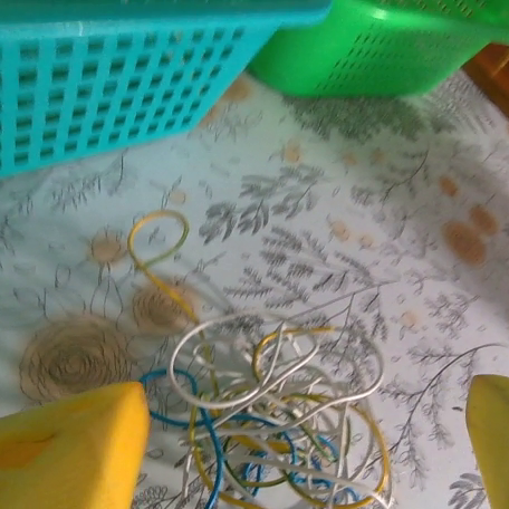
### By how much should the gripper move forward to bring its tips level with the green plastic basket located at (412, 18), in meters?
0.214 m

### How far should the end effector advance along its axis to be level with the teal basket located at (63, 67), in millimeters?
88 mm

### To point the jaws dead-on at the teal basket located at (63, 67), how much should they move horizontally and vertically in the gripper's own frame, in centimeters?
8.2 cm left, then 6.1 cm up

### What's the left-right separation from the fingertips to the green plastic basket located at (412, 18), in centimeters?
6.4 cm right

